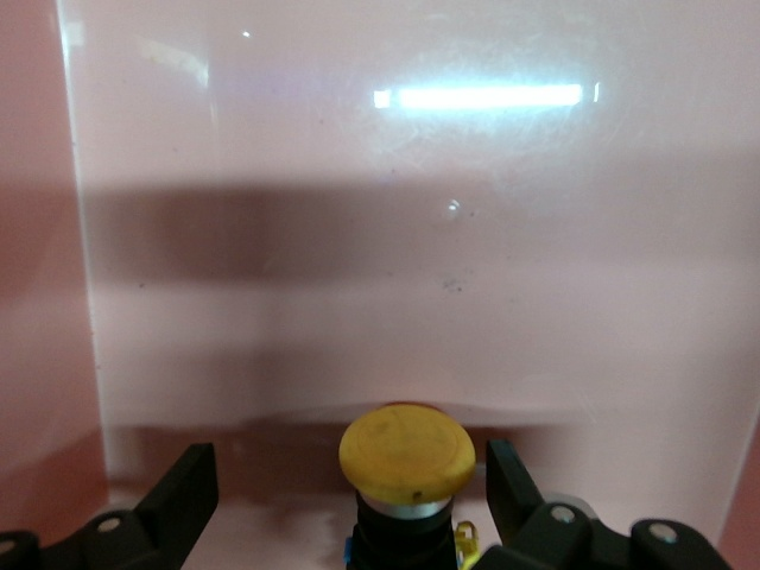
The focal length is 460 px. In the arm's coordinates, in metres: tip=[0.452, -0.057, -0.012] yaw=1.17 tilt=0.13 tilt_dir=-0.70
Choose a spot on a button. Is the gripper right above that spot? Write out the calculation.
Button: pixel (407, 457)
Going straight down, the gripper lands at: (352, 454)
Offset right in the image: about 0.019 m
Offset up in the image: about 0.022 m
Image right, in the arm's axes = (cos(yaw), sin(yaw)) = (cos(1.17), sin(1.17)) = (0.390, 0.921)
Image up, in the arm's axes = (-sin(yaw), cos(yaw)) = (-0.921, 0.390)
Move = offset right * image right + offset up * image up = 0.019 * (0.390, 0.921) + 0.022 * (-0.921, 0.390) = (-0.013, 0.026) m
Goal = tip + move = (0.452, -0.057) + (-0.013, 0.026) = (0.439, -0.031) m
Distance to move = sqrt((-0.013)^2 + 0.026^2) = 0.029 m
Lined up (within 0.02 m)? 0.029 >= 0.02, so no
